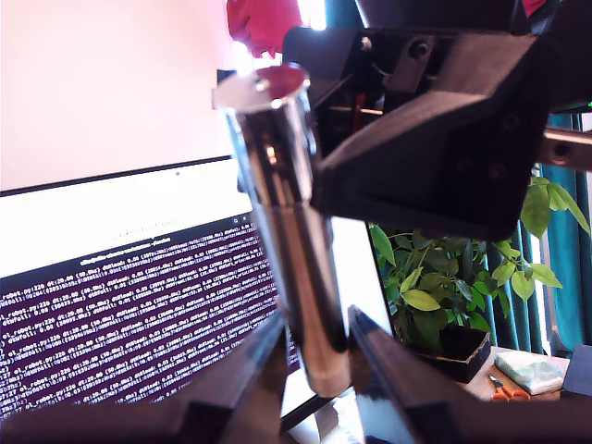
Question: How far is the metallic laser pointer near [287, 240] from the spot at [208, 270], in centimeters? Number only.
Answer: 37.9

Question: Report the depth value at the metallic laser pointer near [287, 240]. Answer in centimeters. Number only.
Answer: 9.0

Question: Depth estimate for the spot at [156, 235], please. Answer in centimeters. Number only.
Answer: 42.3

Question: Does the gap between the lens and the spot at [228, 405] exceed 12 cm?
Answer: no

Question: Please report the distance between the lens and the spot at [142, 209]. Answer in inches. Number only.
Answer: 16.4

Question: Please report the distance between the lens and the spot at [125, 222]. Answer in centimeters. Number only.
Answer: 40.6

